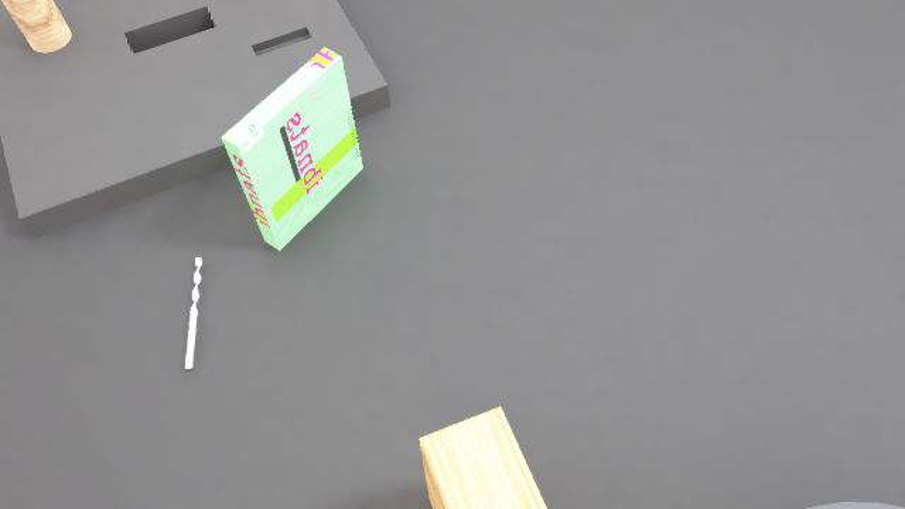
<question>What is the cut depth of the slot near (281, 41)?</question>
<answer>Approx. 0.5 centimetres.</answer>
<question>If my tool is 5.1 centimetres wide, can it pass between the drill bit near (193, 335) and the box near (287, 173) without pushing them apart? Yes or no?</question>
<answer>No.</answer>
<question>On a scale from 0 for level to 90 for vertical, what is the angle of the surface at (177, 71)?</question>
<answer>Approx. 0°.</answer>
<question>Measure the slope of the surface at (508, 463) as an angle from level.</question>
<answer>Approx. 0°.</answer>
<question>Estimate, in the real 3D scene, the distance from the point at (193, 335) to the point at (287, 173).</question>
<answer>Approx. 7.9 centimetres.</answer>
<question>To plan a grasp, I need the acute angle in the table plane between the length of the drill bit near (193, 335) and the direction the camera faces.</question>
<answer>Approx. 3°.</answer>
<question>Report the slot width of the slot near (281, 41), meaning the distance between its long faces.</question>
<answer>Approx. 0.9 centimetres.</answer>
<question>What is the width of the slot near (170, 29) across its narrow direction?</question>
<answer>Approx. 1.8 centimetres.</answer>
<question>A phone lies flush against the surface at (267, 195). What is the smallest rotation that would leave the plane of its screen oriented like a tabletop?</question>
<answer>Approx. 90°.</answer>
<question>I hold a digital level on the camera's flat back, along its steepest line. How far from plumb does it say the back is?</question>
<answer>Approx. 58°.</answer>
